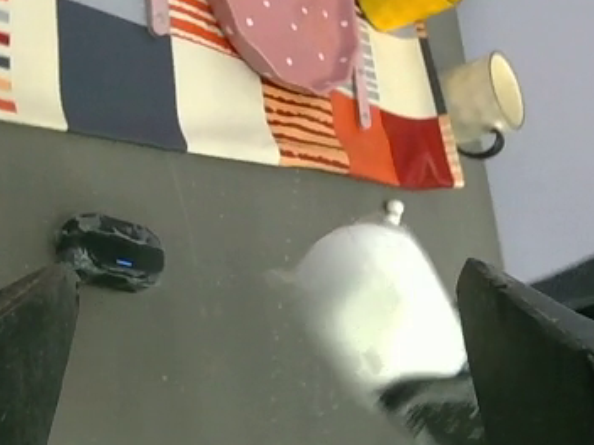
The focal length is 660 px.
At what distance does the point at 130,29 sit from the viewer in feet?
1.41

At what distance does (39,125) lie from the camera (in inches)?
14.20

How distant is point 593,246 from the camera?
0.84 meters

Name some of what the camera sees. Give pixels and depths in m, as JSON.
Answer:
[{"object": "blue light", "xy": [120, 262], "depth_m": 0.358}]

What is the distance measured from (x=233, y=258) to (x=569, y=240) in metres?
0.55

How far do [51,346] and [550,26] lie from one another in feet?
2.98

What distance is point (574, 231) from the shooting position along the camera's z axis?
2.792 ft

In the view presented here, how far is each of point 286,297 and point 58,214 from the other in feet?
0.65

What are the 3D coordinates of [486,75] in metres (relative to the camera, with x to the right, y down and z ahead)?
(0.202, -0.158, 0.710)

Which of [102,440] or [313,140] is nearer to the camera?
[102,440]

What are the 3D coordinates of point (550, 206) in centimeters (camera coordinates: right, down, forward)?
(32.8, -2.1, 87.2)

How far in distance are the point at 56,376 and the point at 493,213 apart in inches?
30.74

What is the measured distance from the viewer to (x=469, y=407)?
7.80 inches

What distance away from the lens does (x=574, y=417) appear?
0.10 m

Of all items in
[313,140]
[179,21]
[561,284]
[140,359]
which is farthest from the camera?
[313,140]

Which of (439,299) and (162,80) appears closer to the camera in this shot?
(439,299)

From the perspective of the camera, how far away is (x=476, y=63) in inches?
28.51

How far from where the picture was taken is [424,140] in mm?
701
